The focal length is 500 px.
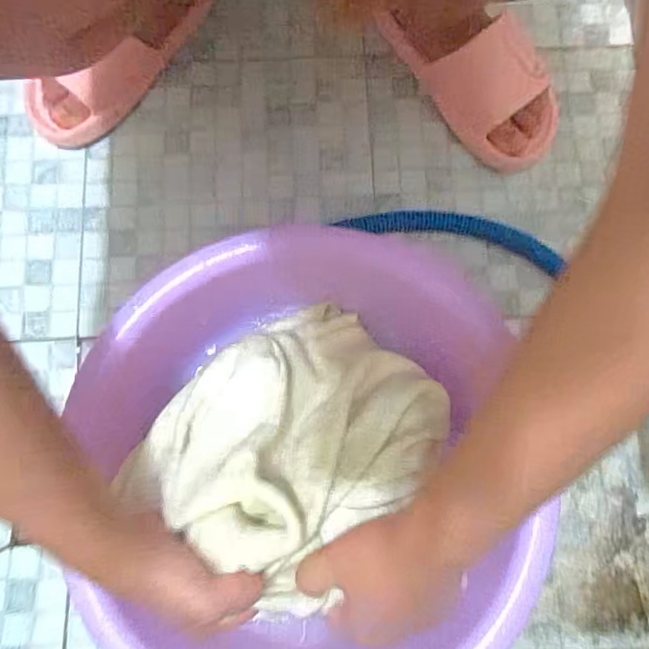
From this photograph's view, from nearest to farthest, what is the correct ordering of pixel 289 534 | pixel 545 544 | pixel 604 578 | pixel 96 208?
pixel 289 534 < pixel 545 544 < pixel 604 578 < pixel 96 208

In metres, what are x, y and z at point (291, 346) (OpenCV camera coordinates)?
(-0.029, 0.019, 0.432)

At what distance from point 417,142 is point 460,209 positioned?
8.6 centimetres

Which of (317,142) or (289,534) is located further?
(317,142)

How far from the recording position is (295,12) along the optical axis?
54.4 cm

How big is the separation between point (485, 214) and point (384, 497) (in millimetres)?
317

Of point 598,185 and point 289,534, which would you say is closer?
point 289,534

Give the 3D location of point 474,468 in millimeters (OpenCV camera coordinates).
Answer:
(80, 77, 266)

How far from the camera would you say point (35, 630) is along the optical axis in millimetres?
440

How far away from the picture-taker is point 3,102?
0.530 meters

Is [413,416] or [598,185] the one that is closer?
[413,416]

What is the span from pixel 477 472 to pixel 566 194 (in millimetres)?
375

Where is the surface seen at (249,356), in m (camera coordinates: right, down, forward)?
(-0.059, 0.025, 0.394)

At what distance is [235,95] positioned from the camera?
537 mm

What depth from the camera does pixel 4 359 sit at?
0.263m

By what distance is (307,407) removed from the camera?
40.4cm

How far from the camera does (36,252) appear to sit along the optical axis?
502mm

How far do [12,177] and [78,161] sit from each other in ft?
0.223

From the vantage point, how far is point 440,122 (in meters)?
0.538

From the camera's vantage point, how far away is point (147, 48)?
52.3cm

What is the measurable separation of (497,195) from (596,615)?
405 millimetres

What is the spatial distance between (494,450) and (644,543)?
12.46 inches

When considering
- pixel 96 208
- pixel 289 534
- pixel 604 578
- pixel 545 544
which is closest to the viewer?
pixel 289 534
